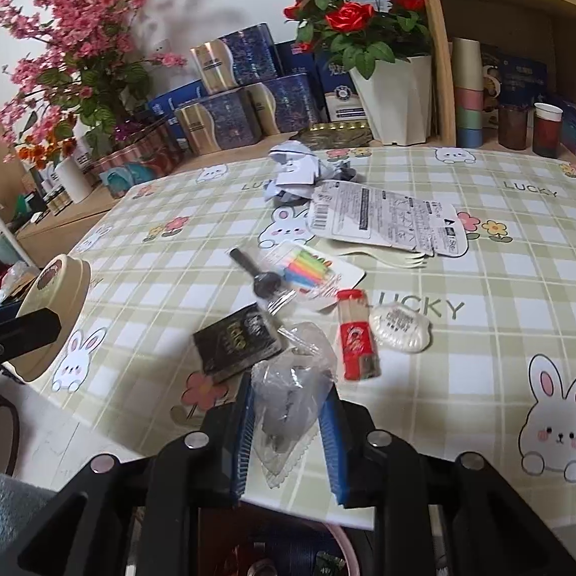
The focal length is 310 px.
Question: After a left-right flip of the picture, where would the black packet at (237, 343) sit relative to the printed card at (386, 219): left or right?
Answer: right

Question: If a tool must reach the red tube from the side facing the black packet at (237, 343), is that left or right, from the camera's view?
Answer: left

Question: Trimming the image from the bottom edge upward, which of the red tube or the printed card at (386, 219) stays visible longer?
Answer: the printed card

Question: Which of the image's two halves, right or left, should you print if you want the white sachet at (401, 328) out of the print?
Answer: left

